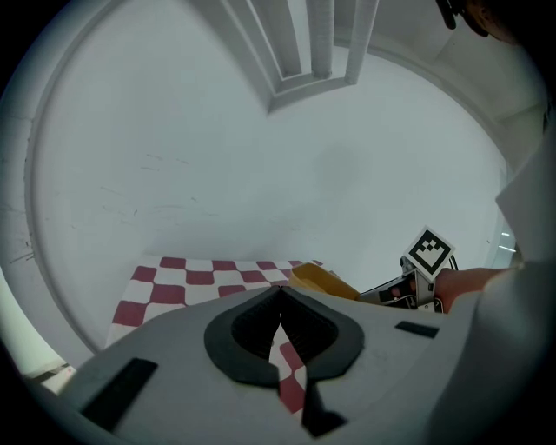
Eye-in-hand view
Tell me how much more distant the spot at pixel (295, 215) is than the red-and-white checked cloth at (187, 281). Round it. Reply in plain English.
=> The spot at pixel (295, 215) is 47 cm farther back.
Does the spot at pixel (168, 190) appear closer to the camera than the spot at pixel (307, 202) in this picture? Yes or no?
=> Yes
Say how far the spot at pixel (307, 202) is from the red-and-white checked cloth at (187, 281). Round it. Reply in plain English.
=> Looks like 68 cm.
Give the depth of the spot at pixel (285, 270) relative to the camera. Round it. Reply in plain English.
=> Looks like 54 cm.
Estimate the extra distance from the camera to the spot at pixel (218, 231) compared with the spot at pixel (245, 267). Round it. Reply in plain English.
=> That's about 18 cm.
